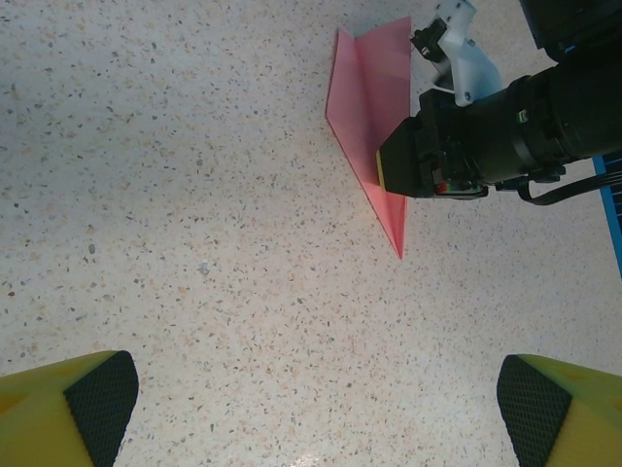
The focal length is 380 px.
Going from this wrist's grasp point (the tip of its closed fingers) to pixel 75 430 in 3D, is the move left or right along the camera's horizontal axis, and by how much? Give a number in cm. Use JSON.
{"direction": "left", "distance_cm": 4.6}

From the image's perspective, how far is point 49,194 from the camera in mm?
204

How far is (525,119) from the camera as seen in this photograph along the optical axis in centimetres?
21.5

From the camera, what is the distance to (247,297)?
252mm

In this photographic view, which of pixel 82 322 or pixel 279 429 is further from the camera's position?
pixel 279 429

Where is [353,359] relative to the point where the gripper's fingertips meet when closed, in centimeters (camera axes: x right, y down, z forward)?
(3.1, 6.2, 19.4)

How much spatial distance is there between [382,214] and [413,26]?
9.28 inches

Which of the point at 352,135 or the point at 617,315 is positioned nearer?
the point at 352,135

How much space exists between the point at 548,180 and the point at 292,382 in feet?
0.694

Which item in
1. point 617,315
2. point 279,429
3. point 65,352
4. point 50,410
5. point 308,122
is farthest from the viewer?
point 617,315

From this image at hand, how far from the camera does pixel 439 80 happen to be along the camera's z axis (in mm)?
274

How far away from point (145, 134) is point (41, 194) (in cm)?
6.8

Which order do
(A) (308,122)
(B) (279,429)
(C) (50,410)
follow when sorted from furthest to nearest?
(A) (308,122) > (B) (279,429) > (C) (50,410)

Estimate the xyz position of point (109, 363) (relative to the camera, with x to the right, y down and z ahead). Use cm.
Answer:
(-4.4, 2.9, 8.2)

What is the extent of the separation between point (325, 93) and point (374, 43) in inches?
2.97

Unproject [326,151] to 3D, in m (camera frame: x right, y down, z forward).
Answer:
(0.013, -0.067, 0.313)

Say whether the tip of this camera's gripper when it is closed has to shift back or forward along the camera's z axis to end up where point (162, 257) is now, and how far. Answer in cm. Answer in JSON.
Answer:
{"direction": "forward", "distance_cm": 13.6}

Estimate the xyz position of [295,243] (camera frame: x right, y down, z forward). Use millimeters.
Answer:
(-11, 8, 280)

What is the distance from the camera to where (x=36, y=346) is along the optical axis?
188 mm

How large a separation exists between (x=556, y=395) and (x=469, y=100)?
225mm

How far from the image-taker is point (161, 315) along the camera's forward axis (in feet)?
0.728

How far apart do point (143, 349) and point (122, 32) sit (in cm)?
20.0

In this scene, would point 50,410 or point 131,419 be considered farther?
point 131,419

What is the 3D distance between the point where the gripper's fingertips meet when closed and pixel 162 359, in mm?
157

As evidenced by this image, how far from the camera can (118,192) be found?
0.730ft

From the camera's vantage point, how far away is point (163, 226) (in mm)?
233

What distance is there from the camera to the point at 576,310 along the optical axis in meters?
0.487
